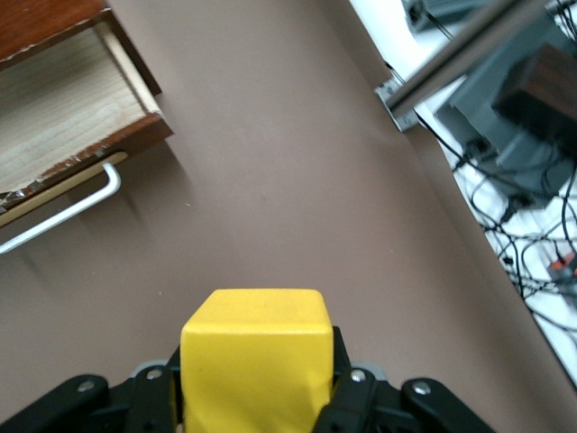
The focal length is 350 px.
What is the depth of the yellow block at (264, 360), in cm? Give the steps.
True size ≈ 4.9 cm
Endpoints: (181, 360), (332, 360)
Size in the image = 332 - 181 = 151 px
Distance from the camera = focal length · true size / size in the image = 350 · 4.9 / 151 = 11.4 cm
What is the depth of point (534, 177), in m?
0.558
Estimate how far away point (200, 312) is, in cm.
12.7
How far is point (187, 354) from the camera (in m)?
0.114
